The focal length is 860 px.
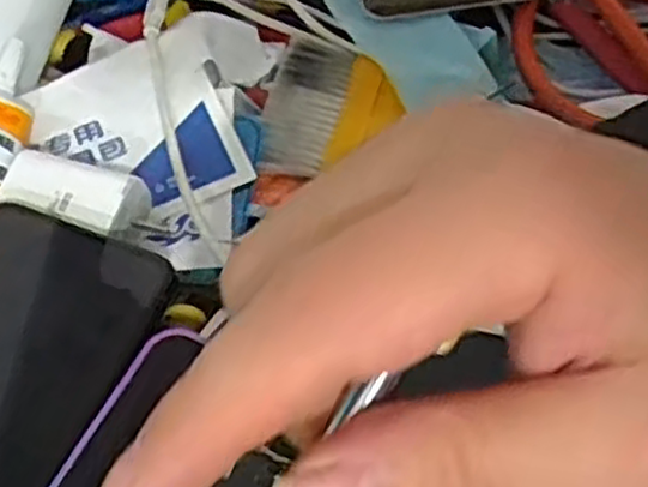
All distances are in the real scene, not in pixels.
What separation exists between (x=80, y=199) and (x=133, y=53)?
0.277ft

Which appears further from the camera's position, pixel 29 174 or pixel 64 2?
pixel 64 2

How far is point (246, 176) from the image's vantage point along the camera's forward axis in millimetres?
329

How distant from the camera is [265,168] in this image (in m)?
0.345

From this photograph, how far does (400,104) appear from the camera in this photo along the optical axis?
0.348 metres

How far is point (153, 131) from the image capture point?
0.337 meters

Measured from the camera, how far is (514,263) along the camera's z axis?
136 millimetres

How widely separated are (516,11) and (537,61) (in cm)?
2.4

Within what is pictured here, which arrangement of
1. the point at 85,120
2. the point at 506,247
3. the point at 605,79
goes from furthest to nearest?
the point at 605,79
the point at 85,120
the point at 506,247

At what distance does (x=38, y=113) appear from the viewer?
1.139 feet

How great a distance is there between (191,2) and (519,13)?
0.150m

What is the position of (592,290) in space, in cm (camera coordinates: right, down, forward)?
(4.4, 0.8, 14.0)

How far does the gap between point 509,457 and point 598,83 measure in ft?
0.888

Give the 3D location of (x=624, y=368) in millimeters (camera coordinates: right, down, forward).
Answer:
(52, 22, 149)

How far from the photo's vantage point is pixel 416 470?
5.93 inches

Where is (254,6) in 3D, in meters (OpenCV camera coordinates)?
(-0.031, -0.107, 0.385)

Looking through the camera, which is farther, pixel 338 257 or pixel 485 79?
pixel 485 79

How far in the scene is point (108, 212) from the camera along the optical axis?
0.296m

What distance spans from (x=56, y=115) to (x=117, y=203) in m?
0.071

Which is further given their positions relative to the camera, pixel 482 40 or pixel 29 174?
pixel 482 40

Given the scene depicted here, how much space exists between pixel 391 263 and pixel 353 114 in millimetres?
220

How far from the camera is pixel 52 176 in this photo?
303mm

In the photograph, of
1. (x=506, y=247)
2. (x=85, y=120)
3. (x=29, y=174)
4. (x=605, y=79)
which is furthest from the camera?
(x=605, y=79)
